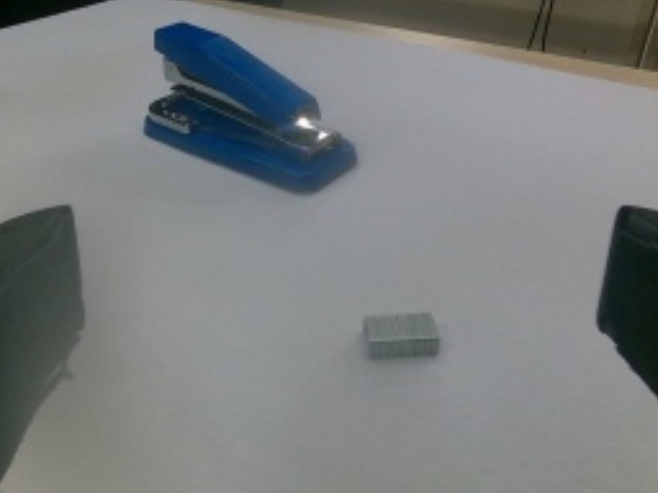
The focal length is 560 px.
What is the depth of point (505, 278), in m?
0.22
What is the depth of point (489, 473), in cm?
15.3
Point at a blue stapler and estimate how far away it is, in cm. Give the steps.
Position in the image: (237, 116)
Opposite edges: (230, 165), (266, 66)
Size in the image = sqrt((266 - 230)^2 + (165 - 66)^2) = 105 px
Real size ≈ 5.7 cm
Distance from the camera = focal length * real size / size in the image = 560 * 5.7 / 105 = 30.4 cm
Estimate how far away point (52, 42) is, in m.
0.53
